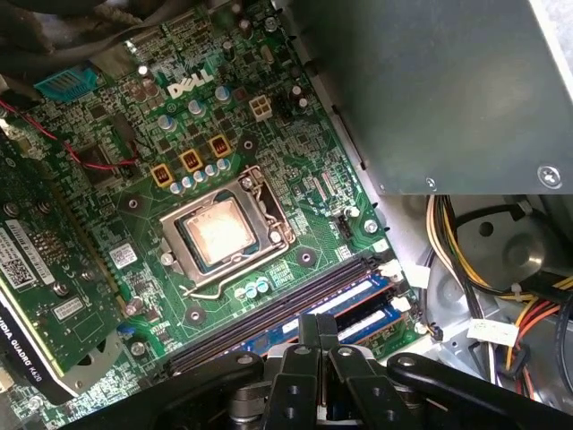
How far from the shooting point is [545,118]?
8.0cm

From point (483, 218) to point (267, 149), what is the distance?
0.148 m

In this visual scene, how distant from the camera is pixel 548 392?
8.80 inches

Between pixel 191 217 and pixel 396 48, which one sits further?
pixel 191 217

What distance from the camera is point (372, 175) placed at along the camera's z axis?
0.214 metres

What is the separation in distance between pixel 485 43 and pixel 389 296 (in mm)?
148

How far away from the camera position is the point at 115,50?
19.3 centimetres

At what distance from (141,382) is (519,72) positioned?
229 millimetres

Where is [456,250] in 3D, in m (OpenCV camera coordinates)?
(0.106, 0.020, 0.222)

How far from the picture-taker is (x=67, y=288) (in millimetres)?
161

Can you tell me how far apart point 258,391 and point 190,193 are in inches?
5.18

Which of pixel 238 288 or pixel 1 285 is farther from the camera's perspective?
pixel 238 288

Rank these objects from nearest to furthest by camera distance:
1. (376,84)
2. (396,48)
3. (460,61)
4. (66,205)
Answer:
1. (460,61)
2. (396,48)
3. (376,84)
4. (66,205)

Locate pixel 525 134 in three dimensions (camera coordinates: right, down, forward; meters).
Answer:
(0.060, -0.021, 0.088)

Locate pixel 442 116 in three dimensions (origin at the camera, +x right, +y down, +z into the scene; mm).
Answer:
(52, -34, 118)

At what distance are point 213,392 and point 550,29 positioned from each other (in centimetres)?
11.4

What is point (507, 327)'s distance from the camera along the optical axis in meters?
0.195

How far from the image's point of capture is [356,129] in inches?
8.02

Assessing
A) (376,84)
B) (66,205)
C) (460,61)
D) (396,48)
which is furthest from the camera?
(66,205)

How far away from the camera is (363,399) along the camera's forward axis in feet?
0.278

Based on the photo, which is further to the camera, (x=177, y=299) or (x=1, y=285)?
(x=177, y=299)

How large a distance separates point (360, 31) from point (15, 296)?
0.171m

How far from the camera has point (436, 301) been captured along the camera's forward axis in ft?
0.765
